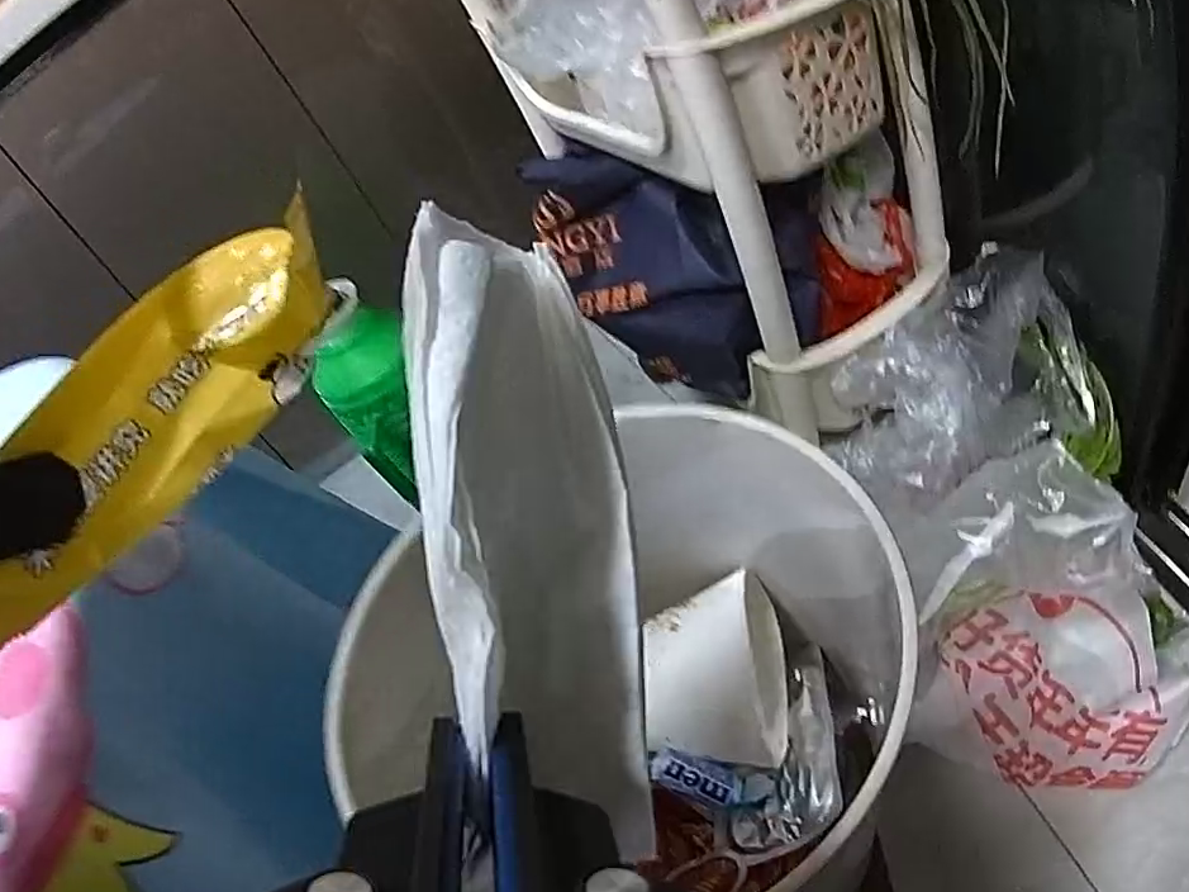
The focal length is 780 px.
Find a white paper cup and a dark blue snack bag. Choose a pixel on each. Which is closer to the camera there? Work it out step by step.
White paper cup: pixel (712, 651), depth ≈ 31.4 cm
Dark blue snack bag: pixel (641, 251), depth ≈ 65.8 cm
Comparison: 31.4 < 65.8
Answer: white paper cup
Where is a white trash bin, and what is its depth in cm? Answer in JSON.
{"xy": [726, 492], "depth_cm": 29.3}
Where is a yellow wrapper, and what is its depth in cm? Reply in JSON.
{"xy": [170, 388], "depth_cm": 15.7}
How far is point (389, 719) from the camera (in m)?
0.29
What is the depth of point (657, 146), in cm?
51.9
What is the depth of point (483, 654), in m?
0.11
